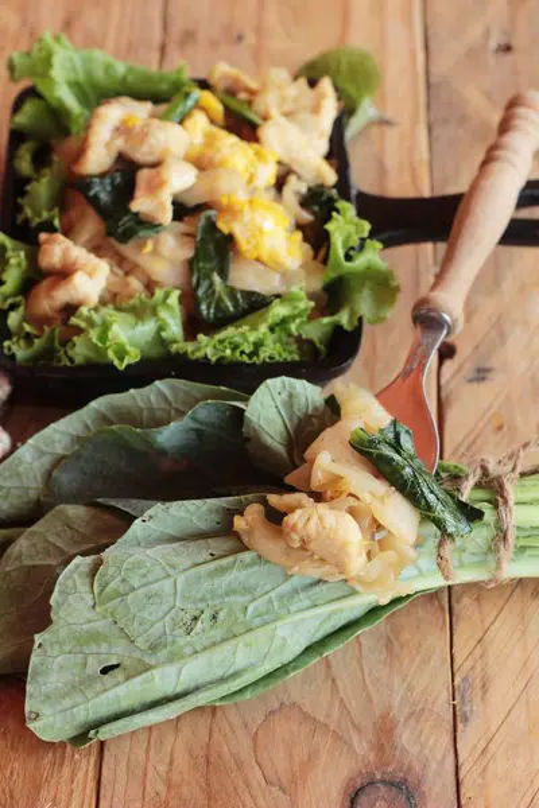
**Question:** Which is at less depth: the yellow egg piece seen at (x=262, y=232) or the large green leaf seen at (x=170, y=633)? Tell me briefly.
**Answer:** The large green leaf, I think.

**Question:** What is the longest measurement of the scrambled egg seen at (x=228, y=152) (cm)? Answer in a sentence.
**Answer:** I'd guess 4.5 cm.

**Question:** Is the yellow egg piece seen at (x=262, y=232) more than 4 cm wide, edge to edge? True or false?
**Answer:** false

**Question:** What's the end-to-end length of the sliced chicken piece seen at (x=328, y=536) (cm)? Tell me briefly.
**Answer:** 3.2 cm or so.

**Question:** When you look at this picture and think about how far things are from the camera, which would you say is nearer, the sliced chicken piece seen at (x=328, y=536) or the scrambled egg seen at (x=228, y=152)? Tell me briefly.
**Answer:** Looks like the sliced chicken piece.

